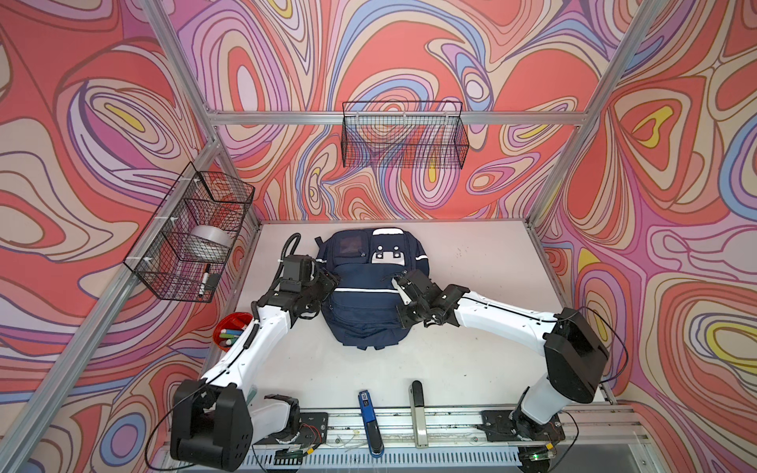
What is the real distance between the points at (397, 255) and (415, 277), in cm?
31.9
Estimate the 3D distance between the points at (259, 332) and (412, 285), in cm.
33.1
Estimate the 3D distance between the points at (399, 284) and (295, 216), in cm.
74.0
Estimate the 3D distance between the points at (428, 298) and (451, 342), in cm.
31.5
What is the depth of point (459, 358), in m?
0.876
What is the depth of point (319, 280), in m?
0.762
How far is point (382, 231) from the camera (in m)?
1.088
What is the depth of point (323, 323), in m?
0.895
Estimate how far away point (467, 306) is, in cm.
56.6
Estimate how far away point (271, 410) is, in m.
0.574
